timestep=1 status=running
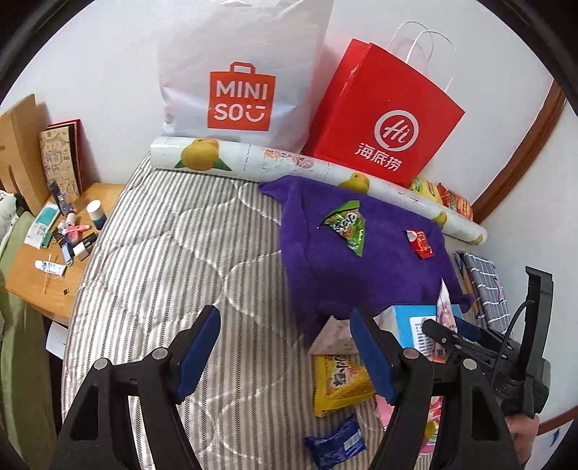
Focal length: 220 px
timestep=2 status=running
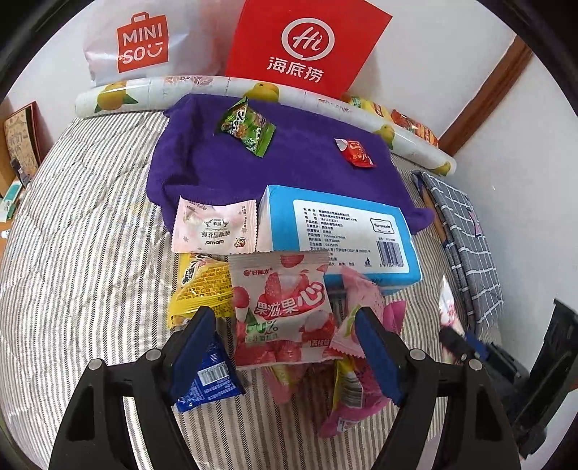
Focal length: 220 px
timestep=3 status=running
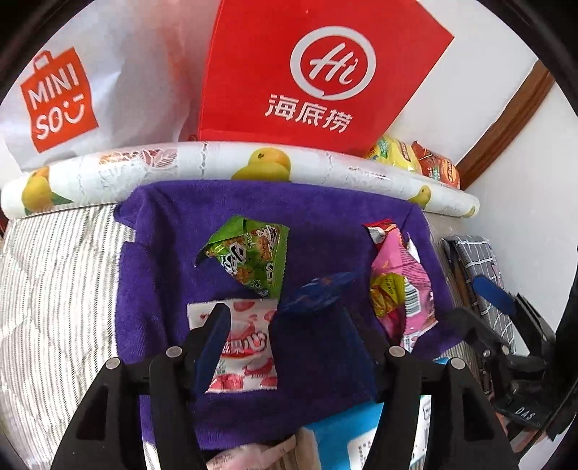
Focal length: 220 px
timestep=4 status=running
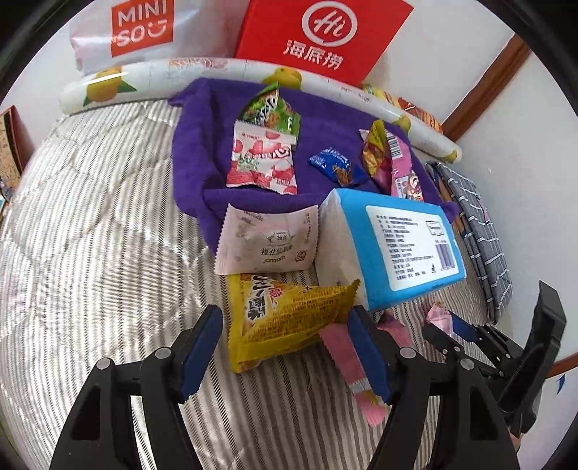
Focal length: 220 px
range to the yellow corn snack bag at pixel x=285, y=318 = 12 cm
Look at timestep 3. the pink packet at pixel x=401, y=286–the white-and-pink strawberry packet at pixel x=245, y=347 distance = 12 cm
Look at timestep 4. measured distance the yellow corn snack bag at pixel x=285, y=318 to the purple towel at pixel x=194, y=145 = 15 cm
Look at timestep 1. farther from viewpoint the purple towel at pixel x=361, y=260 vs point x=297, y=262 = the purple towel at pixel x=361, y=260
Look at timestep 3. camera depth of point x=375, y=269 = 21 cm
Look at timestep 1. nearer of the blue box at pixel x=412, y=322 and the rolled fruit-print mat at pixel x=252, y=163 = the blue box
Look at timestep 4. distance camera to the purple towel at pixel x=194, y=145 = 15 cm
